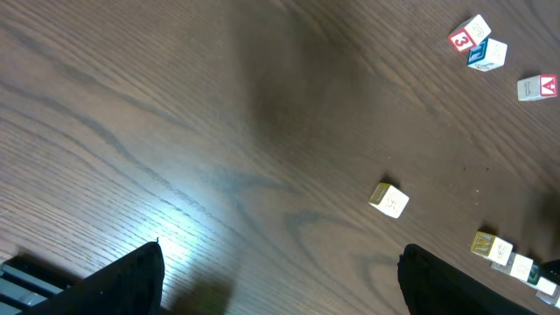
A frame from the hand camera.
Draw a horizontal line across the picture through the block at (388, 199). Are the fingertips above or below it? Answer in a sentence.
In the picture, the fingertips are below the block at (388, 199).
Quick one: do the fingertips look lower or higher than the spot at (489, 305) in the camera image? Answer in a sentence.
In the camera image, the fingertips appear higher than the spot at (489, 305).
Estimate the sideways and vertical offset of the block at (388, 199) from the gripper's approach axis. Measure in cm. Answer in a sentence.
Move 12.7 centimeters to the right and 12.2 centimeters down.
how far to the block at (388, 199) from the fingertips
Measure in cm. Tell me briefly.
27.6 centimeters from the fingertips.
